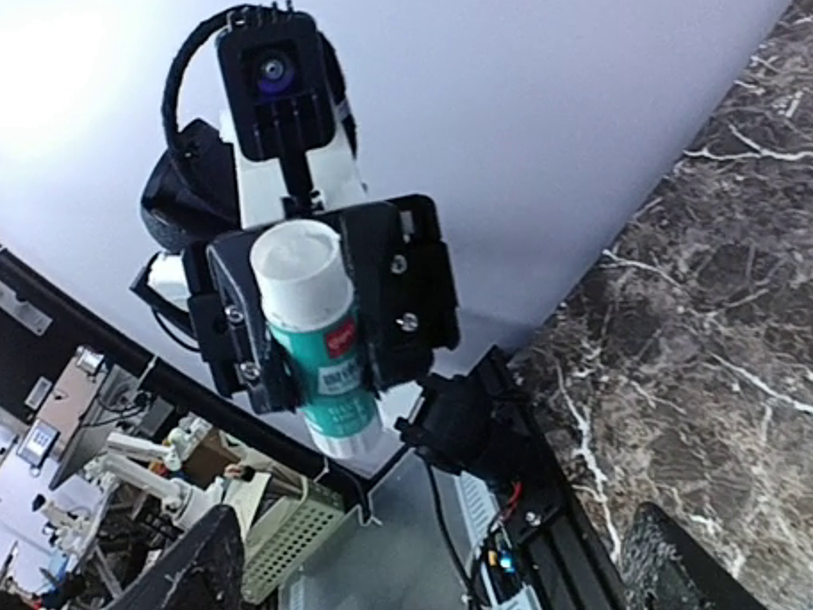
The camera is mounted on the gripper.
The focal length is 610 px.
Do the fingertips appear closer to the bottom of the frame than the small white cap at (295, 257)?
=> Yes.
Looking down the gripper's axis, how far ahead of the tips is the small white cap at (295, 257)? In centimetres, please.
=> 6.2cm.
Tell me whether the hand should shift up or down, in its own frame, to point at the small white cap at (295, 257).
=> Up.
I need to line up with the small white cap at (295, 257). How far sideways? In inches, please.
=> 1.3in left.
